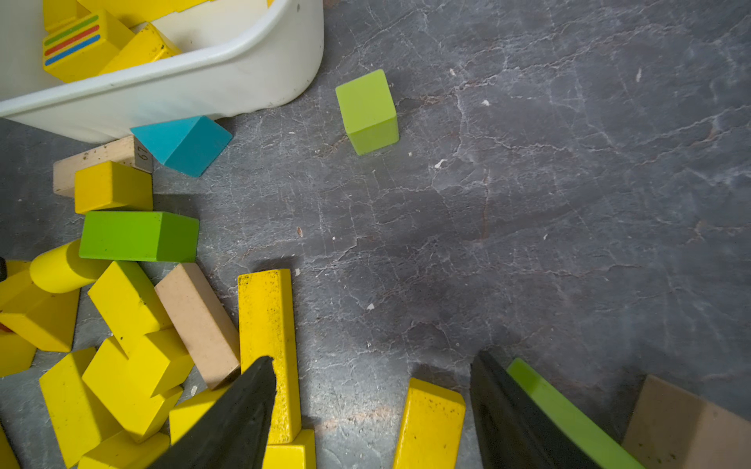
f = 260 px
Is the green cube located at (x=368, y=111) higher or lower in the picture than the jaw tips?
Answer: higher
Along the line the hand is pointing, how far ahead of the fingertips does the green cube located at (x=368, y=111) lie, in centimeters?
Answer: 9.9 centimeters
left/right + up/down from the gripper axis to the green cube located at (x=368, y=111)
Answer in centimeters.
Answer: left: 0.2 centimeters, then up: 7.6 centimeters
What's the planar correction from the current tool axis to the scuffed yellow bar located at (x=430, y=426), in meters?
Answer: right: 0.031 meters, then down: 0.060 meters
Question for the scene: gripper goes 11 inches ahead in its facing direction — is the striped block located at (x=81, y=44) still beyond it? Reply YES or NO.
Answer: NO
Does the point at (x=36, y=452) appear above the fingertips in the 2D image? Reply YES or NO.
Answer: NO
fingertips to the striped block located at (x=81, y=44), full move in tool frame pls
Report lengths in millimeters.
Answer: left: 218 millimeters, then up: 114 millimeters, then forward: 168 millimeters
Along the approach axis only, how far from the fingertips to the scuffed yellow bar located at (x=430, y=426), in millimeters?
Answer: 17 millimeters
